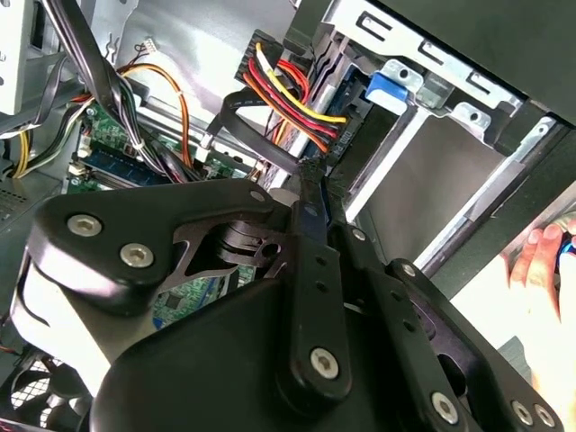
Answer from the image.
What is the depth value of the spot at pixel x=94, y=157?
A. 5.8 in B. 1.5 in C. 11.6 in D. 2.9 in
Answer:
C. 11.6 in
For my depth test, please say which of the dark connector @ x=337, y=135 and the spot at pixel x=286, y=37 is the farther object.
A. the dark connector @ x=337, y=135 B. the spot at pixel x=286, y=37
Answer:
A. the dark connector @ x=337, y=135
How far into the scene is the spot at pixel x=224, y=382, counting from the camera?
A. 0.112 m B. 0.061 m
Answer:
B. 0.061 m
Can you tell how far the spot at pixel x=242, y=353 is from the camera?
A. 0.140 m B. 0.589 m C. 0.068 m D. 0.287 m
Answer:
C. 0.068 m
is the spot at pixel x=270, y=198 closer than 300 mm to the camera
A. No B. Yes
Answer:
B. Yes
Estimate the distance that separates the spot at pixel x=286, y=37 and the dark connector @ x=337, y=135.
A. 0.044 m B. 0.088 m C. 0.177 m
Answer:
A. 0.044 m
